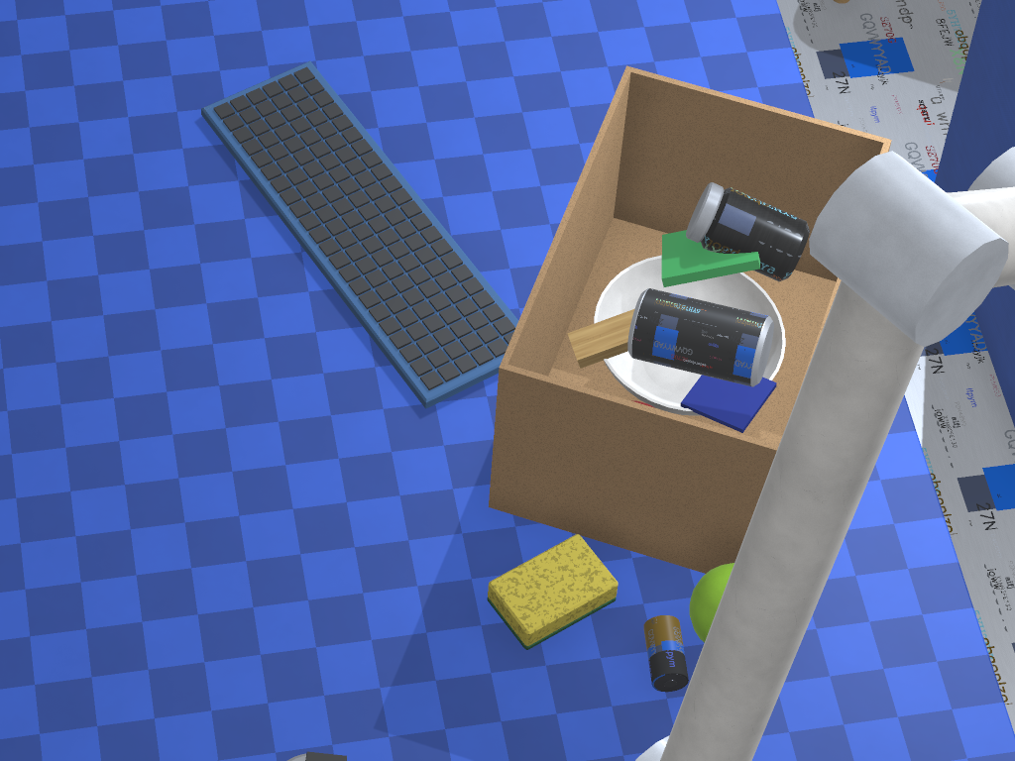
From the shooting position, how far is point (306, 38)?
3017 mm

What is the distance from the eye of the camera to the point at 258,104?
293.7cm

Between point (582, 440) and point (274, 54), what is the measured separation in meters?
0.680

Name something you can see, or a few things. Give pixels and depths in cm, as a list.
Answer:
- jar (748, 230): 269.7 cm
- can (701, 337): 258.2 cm

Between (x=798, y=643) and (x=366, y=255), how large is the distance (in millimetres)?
815

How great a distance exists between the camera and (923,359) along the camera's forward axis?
3627 millimetres

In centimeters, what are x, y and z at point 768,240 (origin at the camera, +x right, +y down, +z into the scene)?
(24.6, -13.2, 269.8)

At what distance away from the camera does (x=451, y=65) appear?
9.855 ft

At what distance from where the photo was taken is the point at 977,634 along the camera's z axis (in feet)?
8.598

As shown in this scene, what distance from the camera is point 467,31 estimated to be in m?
3.034

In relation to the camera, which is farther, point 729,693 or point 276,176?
point 276,176

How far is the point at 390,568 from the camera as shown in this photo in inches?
103.66

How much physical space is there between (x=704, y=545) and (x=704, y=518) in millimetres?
42

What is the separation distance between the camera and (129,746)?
2511 mm

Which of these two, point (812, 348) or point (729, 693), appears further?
point (812, 348)

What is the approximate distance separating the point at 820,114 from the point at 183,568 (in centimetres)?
152.9

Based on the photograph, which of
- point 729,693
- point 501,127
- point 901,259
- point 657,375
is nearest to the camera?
point 901,259

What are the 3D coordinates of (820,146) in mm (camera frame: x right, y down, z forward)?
(296, -222, 2708)
